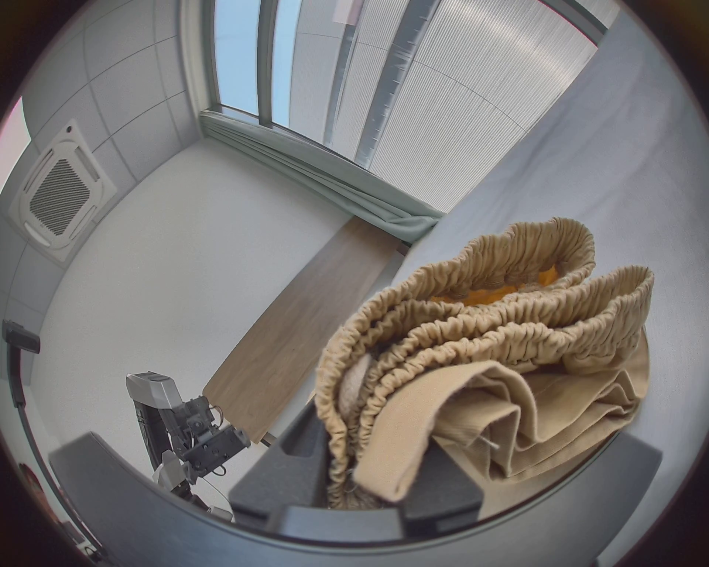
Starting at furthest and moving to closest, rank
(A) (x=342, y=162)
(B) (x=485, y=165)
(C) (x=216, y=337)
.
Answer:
(A) (x=342, y=162) > (C) (x=216, y=337) > (B) (x=485, y=165)

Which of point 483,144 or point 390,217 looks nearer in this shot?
point 483,144

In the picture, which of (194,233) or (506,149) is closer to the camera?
(506,149)

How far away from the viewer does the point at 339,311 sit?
1.045 meters

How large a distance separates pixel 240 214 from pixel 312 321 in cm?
93.2

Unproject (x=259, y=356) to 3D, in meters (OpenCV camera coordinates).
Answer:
(-0.479, 0.363, 0.876)

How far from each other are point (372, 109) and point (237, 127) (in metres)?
1.212

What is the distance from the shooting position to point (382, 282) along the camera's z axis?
3.834 ft

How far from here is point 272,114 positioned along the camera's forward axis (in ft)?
3.785

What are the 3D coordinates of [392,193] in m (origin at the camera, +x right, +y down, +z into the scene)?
(0.223, -0.530, 1.043)

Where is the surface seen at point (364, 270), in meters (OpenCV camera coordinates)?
(0.063, -0.087, 1.170)

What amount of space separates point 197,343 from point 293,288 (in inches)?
25.05

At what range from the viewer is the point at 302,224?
1.253 metres

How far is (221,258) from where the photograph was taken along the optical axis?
3.462 ft

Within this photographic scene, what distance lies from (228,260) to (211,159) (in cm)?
120.4

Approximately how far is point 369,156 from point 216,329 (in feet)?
4.357

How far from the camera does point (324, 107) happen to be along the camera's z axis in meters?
0.912

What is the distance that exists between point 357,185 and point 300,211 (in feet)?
1.484

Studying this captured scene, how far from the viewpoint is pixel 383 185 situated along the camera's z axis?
1.034 m

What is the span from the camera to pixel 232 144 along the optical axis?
1333mm

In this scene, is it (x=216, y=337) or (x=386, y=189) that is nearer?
(x=216, y=337)

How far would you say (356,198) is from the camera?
1.152m

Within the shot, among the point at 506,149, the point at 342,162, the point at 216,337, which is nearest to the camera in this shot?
the point at 506,149
